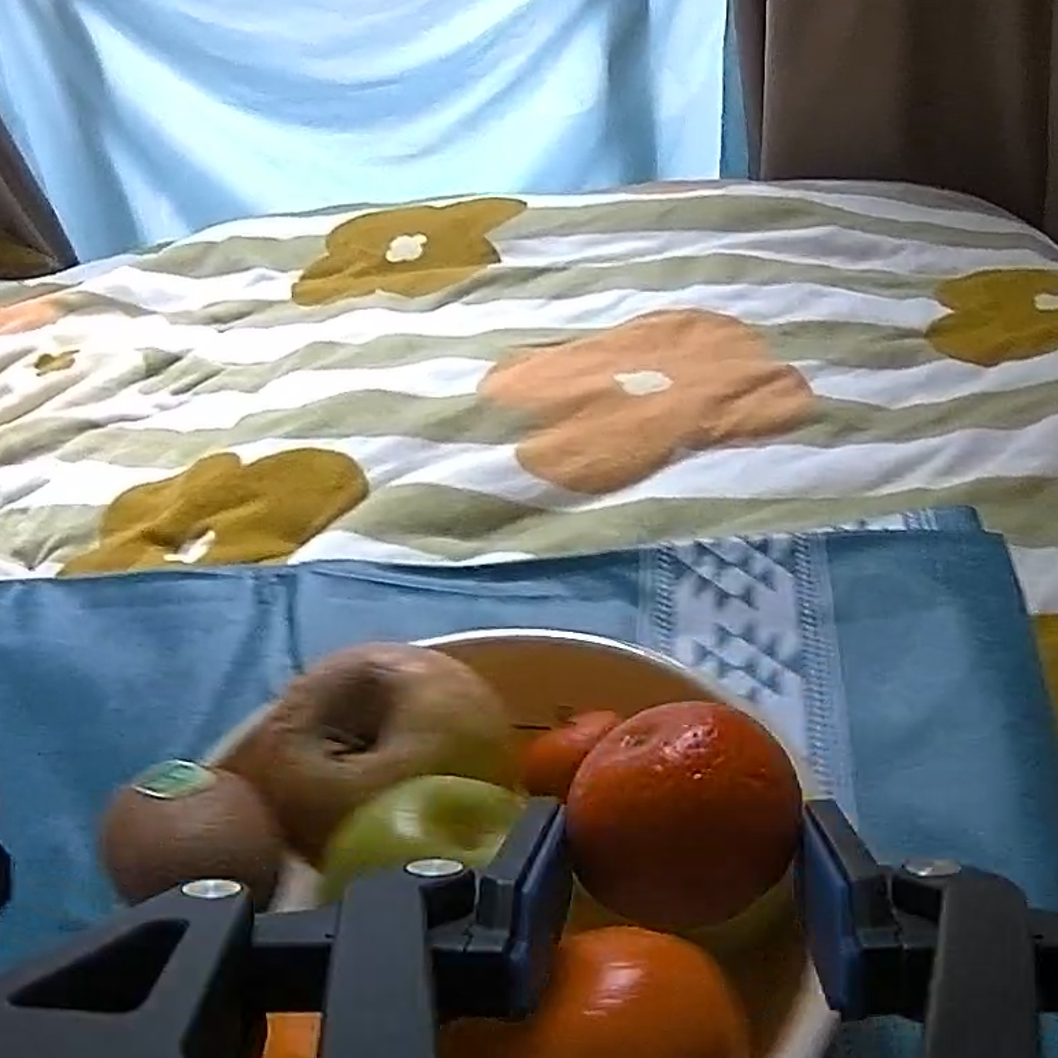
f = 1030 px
Suppose someone stood far beyond both objects, looking straight back toward the camera. Which would be farther from them, the kiwi or the mandarin near (683, 813)?
the mandarin

The arm nudges the mandarin near (683, 813) directly toward the kiwi. In which image direction does the mandarin near (683, 813) move, right or left?
left

Between saying the kiwi is on the photo's right and saying it is on the photo's left, which is the mistake, the second or the first?
the first

